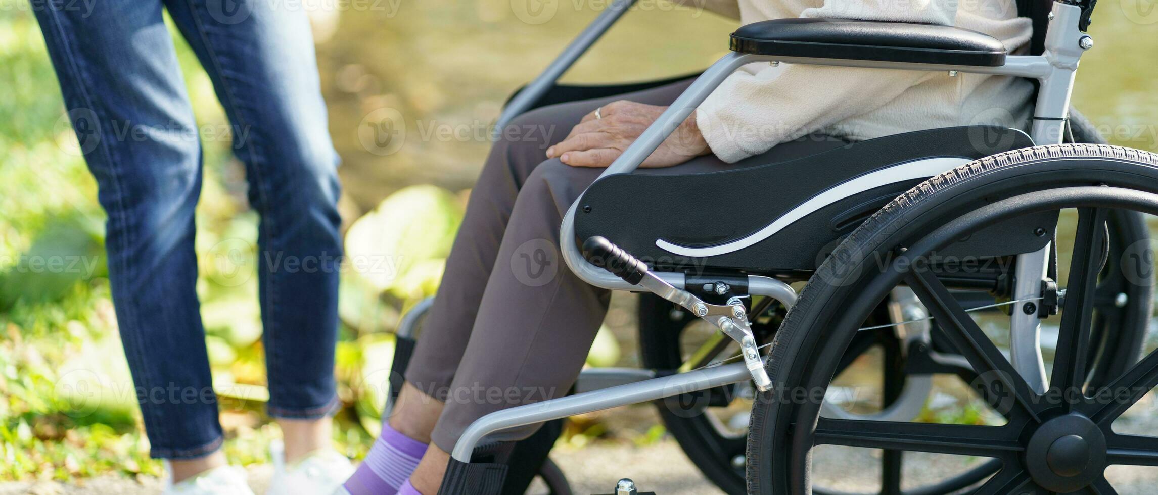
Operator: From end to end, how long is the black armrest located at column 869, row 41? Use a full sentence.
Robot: In the real world, the longest dimension of the black armrest located at column 869, row 41 is about 0.26 m.
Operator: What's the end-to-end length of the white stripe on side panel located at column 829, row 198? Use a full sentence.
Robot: The longest visible dimension of the white stripe on side panel located at column 829, row 198 is 0.31 m.
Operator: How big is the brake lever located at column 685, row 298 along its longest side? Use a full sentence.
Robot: The longest visible dimension of the brake lever located at column 685, row 298 is 0.22 m.
